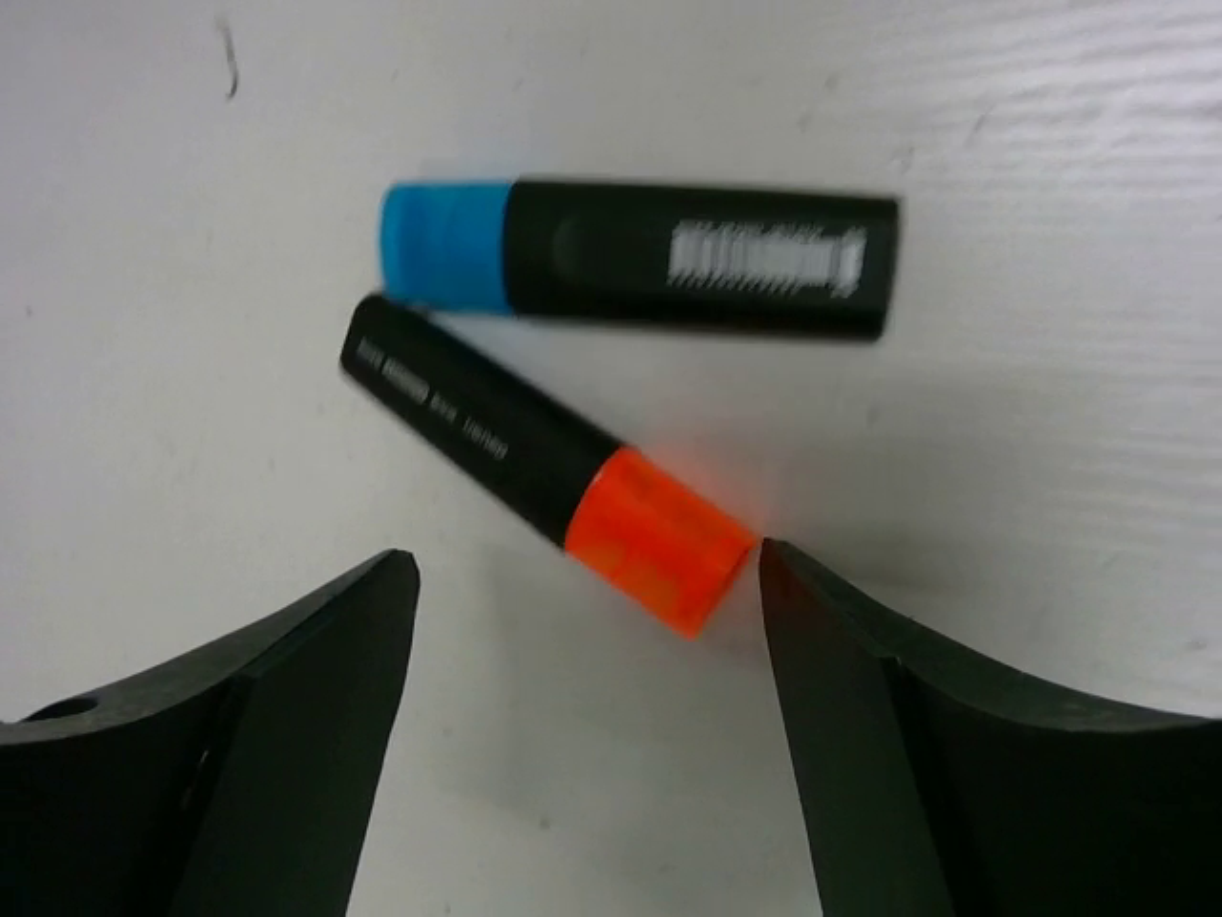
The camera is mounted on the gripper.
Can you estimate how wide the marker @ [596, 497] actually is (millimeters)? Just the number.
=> 24
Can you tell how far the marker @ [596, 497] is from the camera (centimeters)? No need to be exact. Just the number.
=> 15
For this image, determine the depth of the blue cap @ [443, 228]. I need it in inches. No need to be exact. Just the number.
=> 6
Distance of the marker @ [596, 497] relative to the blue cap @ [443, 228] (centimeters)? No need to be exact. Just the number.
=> 6
